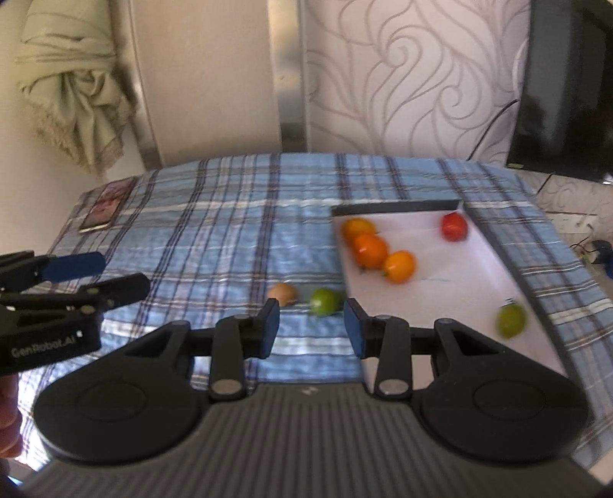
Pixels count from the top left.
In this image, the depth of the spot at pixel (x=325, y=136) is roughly 60 centimeters.
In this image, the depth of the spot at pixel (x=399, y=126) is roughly 57 centimeters.
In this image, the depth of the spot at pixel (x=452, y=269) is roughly 28 centimeters.
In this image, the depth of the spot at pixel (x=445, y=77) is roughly 49 centimeters.
